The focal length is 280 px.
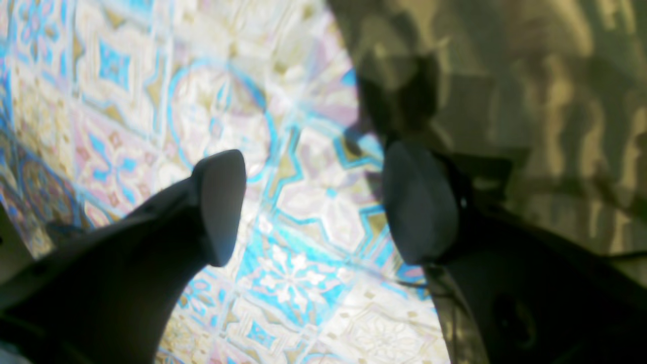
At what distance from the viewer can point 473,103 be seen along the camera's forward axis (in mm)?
137

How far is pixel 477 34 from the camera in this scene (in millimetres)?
125

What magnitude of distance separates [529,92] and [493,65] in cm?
2.1

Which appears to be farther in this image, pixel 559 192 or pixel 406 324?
pixel 406 324

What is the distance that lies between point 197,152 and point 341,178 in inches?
4.49

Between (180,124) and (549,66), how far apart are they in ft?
0.733

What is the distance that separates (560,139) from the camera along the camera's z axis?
131 mm

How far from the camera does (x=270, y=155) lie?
18.9 cm

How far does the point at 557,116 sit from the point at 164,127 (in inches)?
9.73

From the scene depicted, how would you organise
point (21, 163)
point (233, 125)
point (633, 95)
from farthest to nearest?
point (21, 163) → point (233, 125) → point (633, 95)

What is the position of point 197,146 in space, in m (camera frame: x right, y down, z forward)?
(-0.099, -0.029, 0.205)

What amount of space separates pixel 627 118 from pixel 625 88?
0.013m

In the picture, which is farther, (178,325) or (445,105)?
(178,325)

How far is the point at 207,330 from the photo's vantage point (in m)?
0.300

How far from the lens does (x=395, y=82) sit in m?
0.145

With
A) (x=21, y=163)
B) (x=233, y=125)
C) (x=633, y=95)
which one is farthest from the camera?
(x=21, y=163)

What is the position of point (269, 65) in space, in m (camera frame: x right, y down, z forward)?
(-0.036, -0.071, 0.163)

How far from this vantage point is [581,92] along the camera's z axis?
0.397 feet

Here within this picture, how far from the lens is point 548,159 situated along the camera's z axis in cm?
13.6

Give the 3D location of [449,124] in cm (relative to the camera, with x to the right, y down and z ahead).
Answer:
(6.3, -3.2, 14.4)

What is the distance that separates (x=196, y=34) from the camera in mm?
171

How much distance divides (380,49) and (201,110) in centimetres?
12.8
